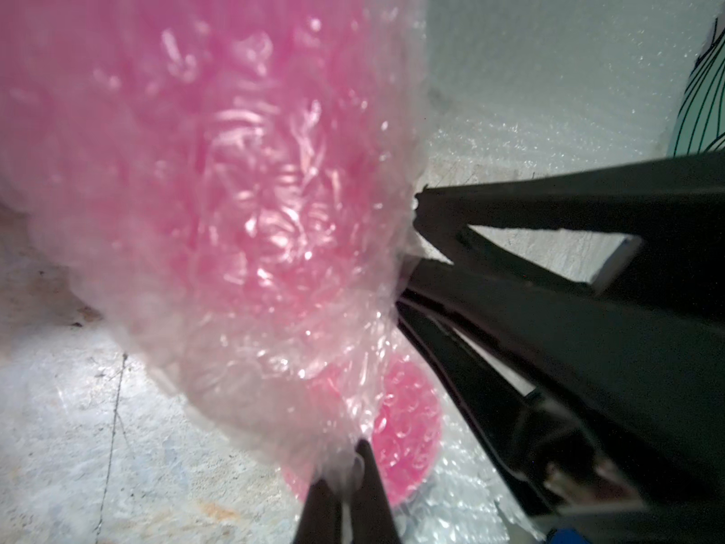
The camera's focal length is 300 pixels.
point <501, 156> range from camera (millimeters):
222
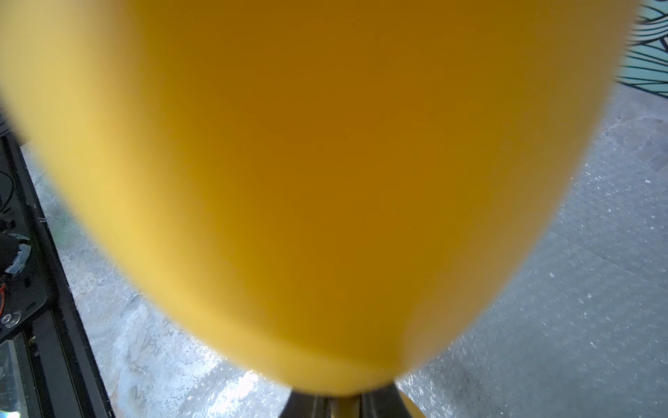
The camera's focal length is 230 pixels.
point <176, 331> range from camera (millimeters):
243
